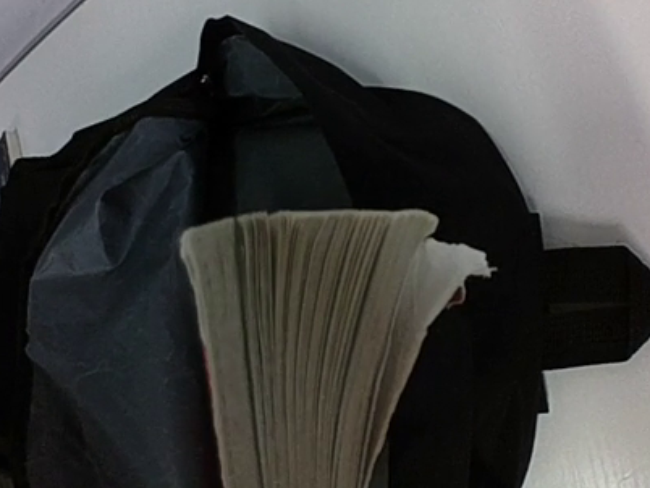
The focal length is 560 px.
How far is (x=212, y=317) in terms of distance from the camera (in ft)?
0.22

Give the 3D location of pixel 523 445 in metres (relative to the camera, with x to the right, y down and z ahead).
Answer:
(0.093, 0.094, 0.238)

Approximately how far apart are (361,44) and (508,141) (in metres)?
0.12

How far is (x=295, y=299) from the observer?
6.9 cm

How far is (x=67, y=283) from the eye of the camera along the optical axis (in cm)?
31.1

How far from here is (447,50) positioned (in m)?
0.31

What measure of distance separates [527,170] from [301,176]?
12.1 cm

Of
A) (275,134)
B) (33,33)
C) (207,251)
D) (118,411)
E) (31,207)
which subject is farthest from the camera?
(33,33)

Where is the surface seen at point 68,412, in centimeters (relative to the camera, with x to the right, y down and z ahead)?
(-15.1, 10.0, 29.5)

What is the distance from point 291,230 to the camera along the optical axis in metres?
0.07

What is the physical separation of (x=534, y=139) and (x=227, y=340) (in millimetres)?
247

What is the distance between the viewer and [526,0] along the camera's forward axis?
28.5 centimetres

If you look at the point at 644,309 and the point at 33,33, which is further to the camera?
the point at 33,33

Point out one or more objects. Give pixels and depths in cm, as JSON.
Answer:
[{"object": "student bag", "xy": [461, 175], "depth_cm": 26.4}]

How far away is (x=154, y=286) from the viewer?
11.47 inches

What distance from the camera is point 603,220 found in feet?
0.81

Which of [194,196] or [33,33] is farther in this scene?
[33,33]

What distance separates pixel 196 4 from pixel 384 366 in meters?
0.44
